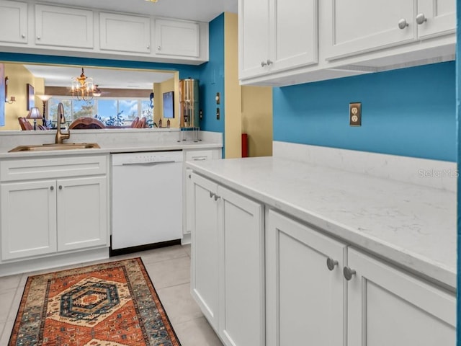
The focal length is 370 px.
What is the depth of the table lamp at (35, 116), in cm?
360.3
